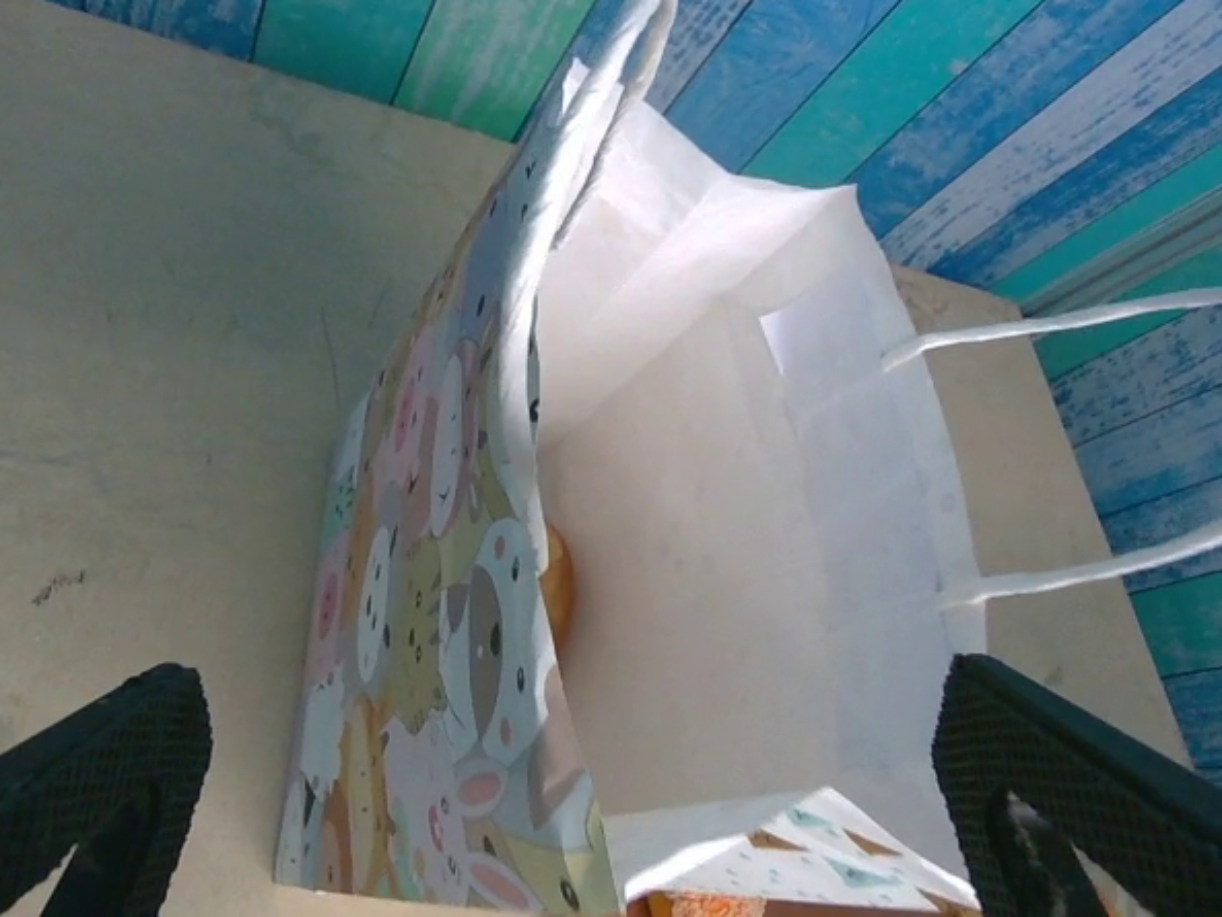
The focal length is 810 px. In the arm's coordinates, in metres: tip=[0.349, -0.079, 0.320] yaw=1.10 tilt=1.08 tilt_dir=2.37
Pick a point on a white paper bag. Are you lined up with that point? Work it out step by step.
White paper bag: at (728, 545)
Where the gripper would land, going straight down: (217, 832)
Gap right in the picture ~ 0.146 m
Gap up in the picture ~ 0.095 m
Picture right, in the arm's axes = (cos(yaw), sin(yaw)) = (cos(1.10), sin(1.10)) = (0.454, 0.891)
Picture up, in the arm's axes = (-sin(yaw), cos(yaw)) = (-0.891, 0.454)
Move = gap right * picture right + gap up * picture up = 0.146 * (0.454, 0.891) + 0.095 * (-0.891, 0.454) = (-0.018, 0.173) m
Target = tip + move = (0.349, -0.079) + (-0.018, 0.173) = (0.331, 0.094) m
Distance to move = sqrt((-0.018)**2 + 0.173**2) = 0.174 m
Lined up (within 0.02 m)? 0.174 >= 0.02, so no
